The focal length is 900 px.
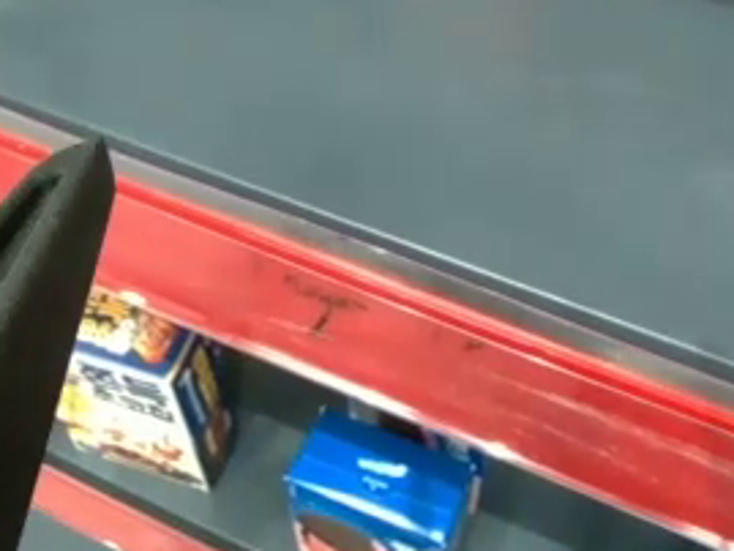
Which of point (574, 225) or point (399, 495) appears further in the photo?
point (399, 495)

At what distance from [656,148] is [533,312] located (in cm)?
7.3

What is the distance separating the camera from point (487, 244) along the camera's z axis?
0.252m

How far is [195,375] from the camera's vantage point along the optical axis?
1.699ft

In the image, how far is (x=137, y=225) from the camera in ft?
0.930

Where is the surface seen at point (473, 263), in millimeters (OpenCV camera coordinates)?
(30, -4, 249)

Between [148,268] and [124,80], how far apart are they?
62mm

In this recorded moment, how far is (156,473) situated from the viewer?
23.32 inches

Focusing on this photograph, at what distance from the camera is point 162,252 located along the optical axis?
0.286m

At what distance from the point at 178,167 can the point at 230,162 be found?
1.6 centimetres

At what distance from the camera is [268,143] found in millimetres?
272

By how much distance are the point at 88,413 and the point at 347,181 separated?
35.8cm

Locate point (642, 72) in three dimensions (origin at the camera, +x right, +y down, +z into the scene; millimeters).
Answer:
(93, -68, 291)

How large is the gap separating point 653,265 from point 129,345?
329 mm

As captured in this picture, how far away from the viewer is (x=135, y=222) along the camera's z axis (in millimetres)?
283

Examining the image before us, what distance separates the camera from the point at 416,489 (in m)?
0.493

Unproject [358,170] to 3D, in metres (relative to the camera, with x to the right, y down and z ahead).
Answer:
(-0.002, -0.032, 0.266)

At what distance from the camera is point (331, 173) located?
0.266 meters

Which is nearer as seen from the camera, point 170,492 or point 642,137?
point 642,137

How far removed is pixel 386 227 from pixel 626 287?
0.069m
